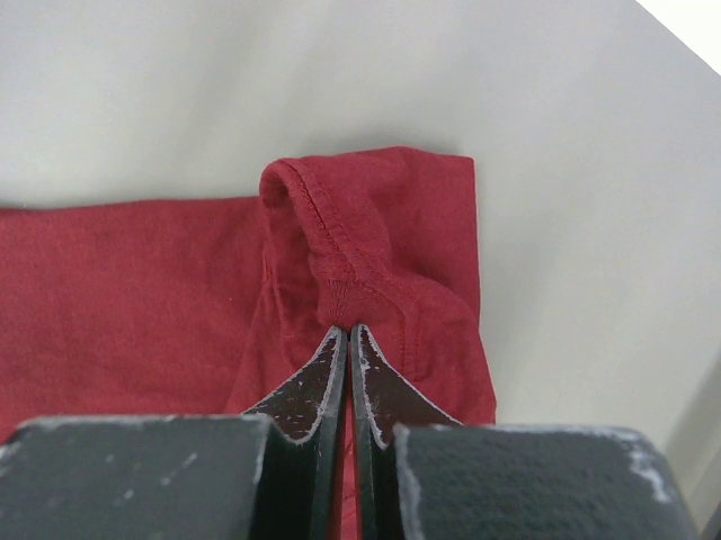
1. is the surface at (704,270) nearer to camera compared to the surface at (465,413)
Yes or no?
no
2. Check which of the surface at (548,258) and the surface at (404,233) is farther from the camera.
The surface at (548,258) is farther.
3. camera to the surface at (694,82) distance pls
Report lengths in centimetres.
Approximately 24.1 cm.
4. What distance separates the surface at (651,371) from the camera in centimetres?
Somewhere near 25.8 cm.
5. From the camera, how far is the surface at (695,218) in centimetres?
Maybe 25.1 cm.
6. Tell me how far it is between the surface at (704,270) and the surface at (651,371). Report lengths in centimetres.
6.7 cm
